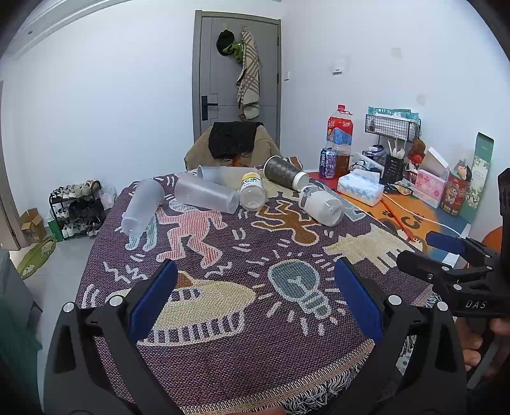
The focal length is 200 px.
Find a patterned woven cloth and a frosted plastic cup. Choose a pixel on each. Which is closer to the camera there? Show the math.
Patterned woven cloth: at (255, 326), depth: about 22.1 cm
Frosted plastic cup: at (193, 191), depth: about 47.6 cm
Compare the depths: 22.1 < 47.6
Answer: patterned woven cloth
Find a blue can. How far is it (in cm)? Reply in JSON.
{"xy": [328, 156], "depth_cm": 68.4}
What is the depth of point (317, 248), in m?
0.36
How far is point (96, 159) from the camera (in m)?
1.40
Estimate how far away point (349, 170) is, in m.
0.83
